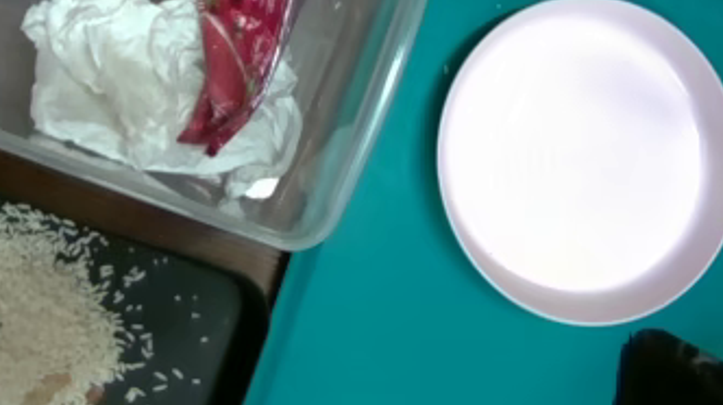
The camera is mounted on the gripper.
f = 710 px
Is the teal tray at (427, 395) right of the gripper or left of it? right
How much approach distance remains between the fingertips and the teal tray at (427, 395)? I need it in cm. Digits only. 21.5
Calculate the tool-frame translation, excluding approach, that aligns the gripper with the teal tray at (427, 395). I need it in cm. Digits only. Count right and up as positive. [8.2, -24.8]
